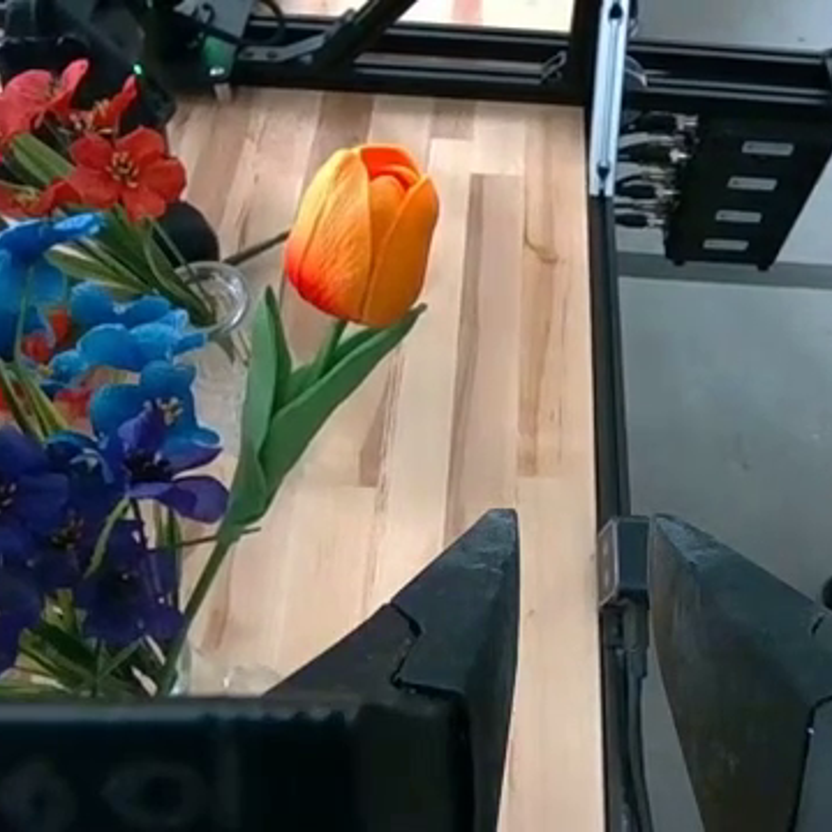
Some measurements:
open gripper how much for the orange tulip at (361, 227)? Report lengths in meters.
Roughly 0.032 m.
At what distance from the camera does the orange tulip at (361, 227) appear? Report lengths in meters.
Roughly 0.172 m.
